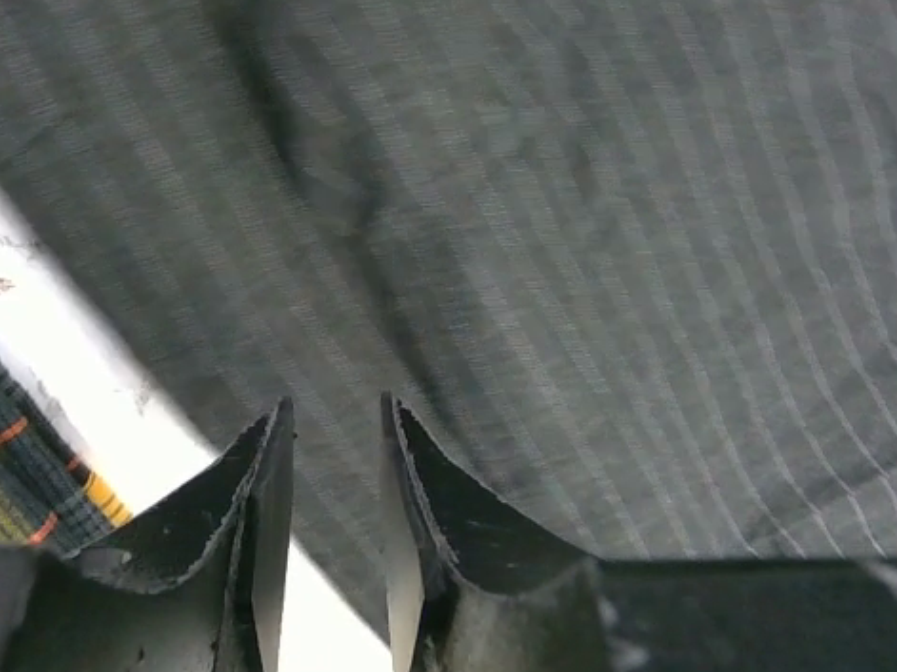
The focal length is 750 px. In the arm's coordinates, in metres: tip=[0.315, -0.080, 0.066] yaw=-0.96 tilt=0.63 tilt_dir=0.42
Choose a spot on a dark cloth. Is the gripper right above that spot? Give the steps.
Dark cloth: at (545, 149)
Spot straight below the gripper: (307, 337)
Gap right in the picture ≈ 0.065 m
Gap up in the picture ≈ 0.050 m
Picture right, in the arm's axes = (cos(yaw), sin(yaw)) = (cos(-0.96), sin(-0.96)) = (0.574, -0.819)
Picture up, in the arm's axes = (-sin(yaw), cos(yaw)) = (0.819, 0.574)
Move = gap right × picture right + gap up × picture up = 0.065 × (0.574, -0.819) + 0.050 × (0.819, 0.574) = (0.078, -0.025) m
New position = tip + move = (0.315, -0.080) + (0.078, -0.025) = (0.393, -0.105) m
Distance to move = √(0.078² + (-0.025)²) = 0.082 m
Lined up (within 0.02 m)? 0.082 ≥ 0.02, so no
